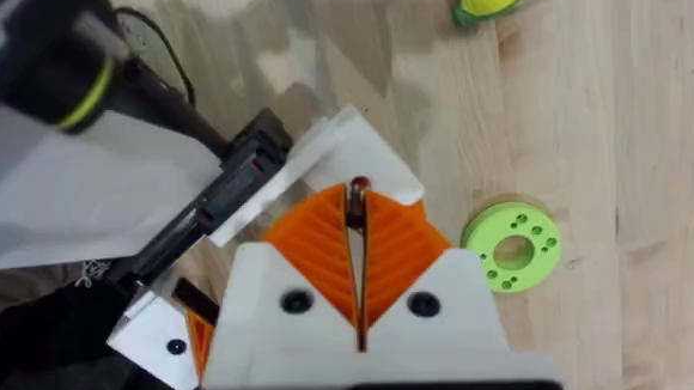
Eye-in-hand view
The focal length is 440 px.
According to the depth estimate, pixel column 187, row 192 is 182 mm from the camera.
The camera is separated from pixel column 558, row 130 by 384 mm.
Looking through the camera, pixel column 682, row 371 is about 488 mm away.
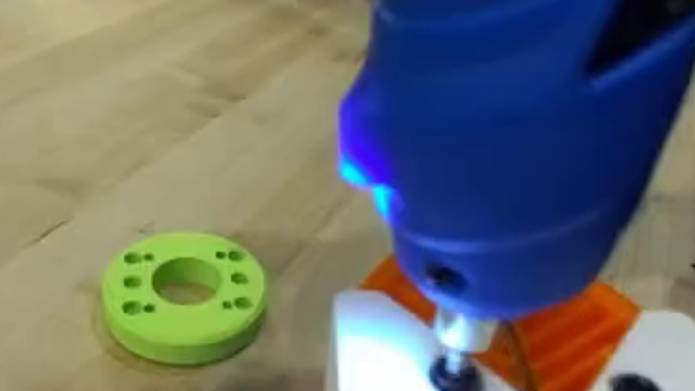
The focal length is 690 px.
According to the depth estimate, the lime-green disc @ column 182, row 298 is 382 mm from the camera.
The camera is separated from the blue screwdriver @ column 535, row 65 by 83 mm.
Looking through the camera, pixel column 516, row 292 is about 106 mm away.
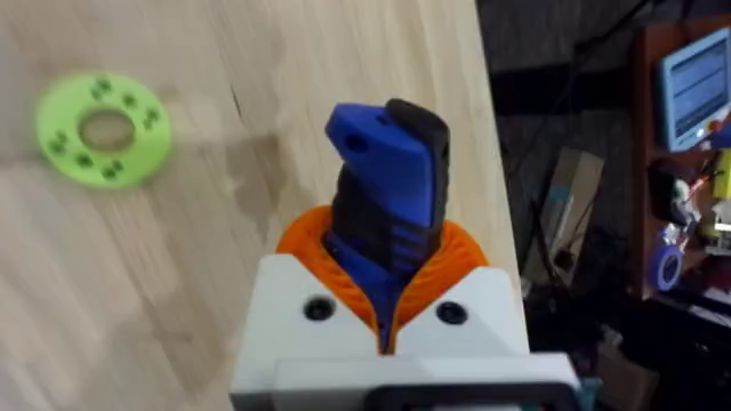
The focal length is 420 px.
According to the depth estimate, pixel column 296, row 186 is 430 mm from the camera.
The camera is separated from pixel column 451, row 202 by 549 mm.
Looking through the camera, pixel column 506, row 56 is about 1743 mm away.
